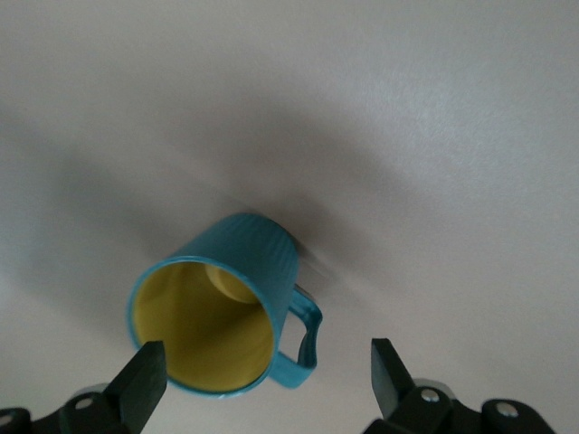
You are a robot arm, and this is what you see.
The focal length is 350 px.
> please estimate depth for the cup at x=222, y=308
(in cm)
About 25.4 cm
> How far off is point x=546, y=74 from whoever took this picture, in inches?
About 7.9 in
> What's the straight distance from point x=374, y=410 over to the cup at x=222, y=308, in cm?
About 14.7 cm
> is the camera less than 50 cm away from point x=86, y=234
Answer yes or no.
Yes
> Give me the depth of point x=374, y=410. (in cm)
About 27.8 cm
